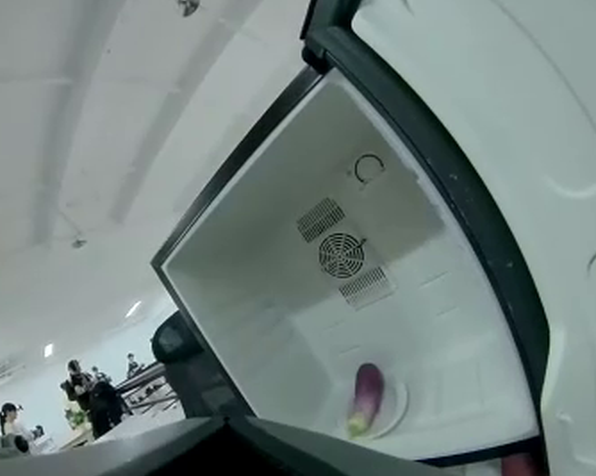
Q1. Of the spot at [143, 384] and the spot at [347, 391], which sits deeper in the scene?
A1. The spot at [143, 384]

Q2. Compare the spot at [49, 118] with the spot at [445, 84]: which one is closer to the camera?
A2. The spot at [445, 84]

Q3. Locate an eggplant with one point.
A3. [368, 393]

